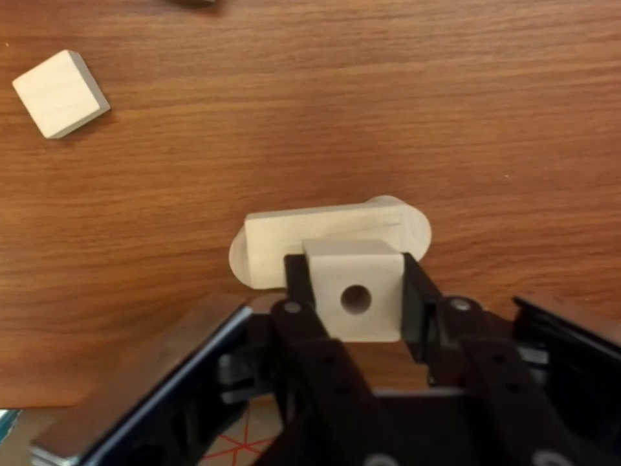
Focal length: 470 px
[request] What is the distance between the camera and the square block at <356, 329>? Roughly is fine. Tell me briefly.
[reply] About 6 inches.
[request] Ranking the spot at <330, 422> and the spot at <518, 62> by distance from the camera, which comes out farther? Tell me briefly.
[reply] The spot at <518, 62> sits farther back.
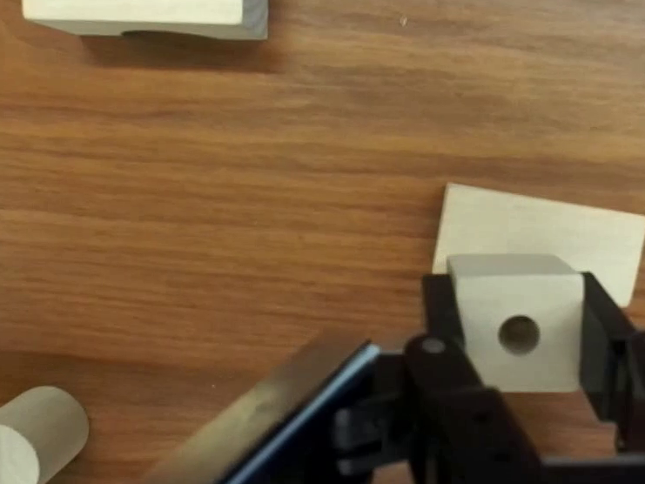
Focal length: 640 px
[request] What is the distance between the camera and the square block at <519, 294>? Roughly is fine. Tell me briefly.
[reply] About 6 inches.
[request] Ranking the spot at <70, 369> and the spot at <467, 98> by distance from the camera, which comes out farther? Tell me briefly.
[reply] The spot at <70, 369> sits farther back.
